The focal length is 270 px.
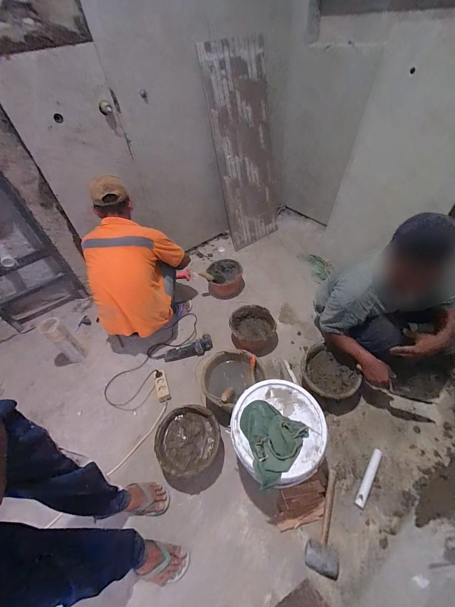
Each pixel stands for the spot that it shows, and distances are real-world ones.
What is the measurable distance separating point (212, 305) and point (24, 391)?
46.12 inches

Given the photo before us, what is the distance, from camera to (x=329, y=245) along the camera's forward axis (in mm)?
2005

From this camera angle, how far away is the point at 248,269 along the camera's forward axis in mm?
2033

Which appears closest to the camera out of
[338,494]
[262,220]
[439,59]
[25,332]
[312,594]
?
[312,594]

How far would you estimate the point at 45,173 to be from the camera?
4.745 ft

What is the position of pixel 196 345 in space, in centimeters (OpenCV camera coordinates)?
(-17.6, 23.8, 149.6)

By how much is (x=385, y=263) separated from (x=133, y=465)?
4.354 feet

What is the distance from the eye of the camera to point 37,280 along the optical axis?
1.769 metres

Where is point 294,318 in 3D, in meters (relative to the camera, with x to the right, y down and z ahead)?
(0.400, 0.092, 1.594)

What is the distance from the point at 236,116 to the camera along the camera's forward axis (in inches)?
64.38

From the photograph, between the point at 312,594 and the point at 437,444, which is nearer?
the point at 312,594

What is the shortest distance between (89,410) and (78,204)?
1.187m

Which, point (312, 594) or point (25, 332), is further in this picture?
point (25, 332)

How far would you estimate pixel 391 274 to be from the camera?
957mm

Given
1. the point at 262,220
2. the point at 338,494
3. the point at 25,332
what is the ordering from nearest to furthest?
the point at 338,494, the point at 25,332, the point at 262,220

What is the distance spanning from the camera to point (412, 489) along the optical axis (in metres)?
1.022

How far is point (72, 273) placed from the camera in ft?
5.816

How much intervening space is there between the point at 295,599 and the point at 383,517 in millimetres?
413

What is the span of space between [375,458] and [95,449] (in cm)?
121.8

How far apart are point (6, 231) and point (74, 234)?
0.352 m

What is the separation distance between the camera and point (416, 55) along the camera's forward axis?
1.240m

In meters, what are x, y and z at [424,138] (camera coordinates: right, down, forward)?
(1.097, -0.919, 1.484)

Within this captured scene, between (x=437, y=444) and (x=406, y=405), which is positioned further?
(x=406, y=405)
